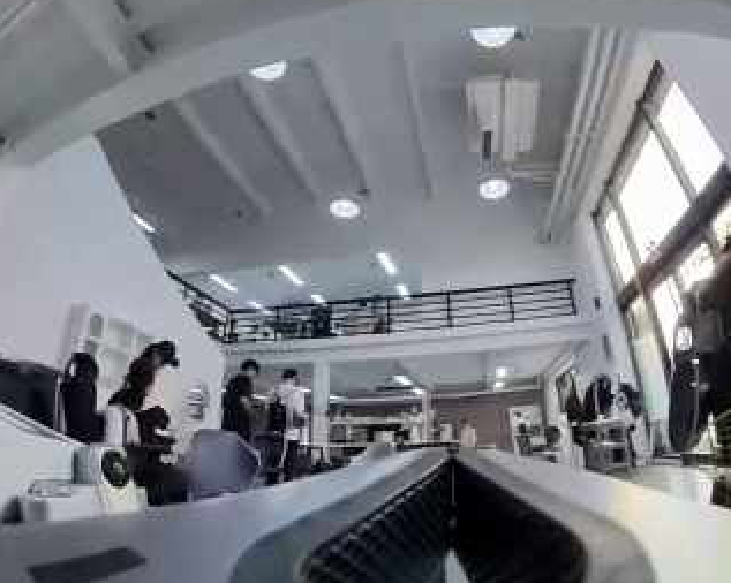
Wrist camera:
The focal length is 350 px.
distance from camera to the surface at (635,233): 13.1 feet.
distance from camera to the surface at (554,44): 12.0 feet.
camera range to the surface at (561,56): 12.4 feet.
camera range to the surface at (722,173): 6.4 feet.
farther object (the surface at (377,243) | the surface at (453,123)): The surface at (377,243).
